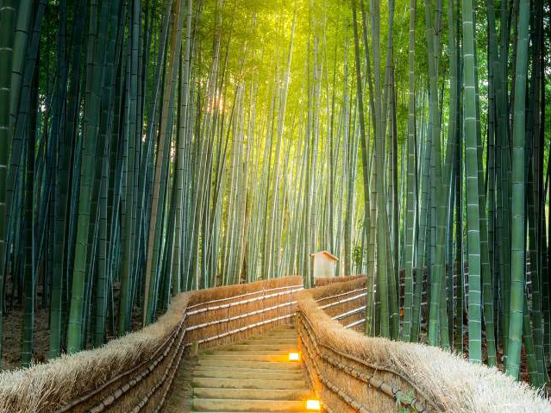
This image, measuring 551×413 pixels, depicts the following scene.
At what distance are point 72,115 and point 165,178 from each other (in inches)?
61.9

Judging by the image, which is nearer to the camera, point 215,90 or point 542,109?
point 542,109

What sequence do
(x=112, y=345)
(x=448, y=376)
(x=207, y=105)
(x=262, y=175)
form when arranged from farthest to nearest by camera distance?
(x=262, y=175), (x=207, y=105), (x=112, y=345), (x=448, y=376)

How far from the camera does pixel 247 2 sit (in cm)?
648

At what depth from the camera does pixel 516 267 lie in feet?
8.60

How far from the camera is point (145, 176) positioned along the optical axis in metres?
4.49

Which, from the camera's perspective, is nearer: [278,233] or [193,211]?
[193,211]

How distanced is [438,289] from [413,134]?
1121 millimetres

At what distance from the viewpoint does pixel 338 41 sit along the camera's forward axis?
738 centimetres

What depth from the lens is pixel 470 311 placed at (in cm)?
265

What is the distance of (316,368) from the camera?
4184mm

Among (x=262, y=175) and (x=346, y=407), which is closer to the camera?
(x=346, y=407)

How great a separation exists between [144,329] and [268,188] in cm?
525

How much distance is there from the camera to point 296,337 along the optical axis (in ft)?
22.0

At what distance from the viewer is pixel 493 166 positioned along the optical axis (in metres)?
3.34

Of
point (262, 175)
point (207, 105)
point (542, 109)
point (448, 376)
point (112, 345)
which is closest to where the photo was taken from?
point (448, 376)

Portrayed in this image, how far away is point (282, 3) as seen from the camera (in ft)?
24.4

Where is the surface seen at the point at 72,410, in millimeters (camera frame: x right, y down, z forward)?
(-721, 725, 2023)

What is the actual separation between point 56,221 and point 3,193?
1020 mm

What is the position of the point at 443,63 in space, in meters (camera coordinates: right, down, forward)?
(1.55, -1.31, 5.28)

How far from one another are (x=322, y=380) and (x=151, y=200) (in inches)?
87.4

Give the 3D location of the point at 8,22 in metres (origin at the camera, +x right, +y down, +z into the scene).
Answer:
(-0.95, -0.65, 2.08)

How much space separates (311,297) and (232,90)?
3.54 metres
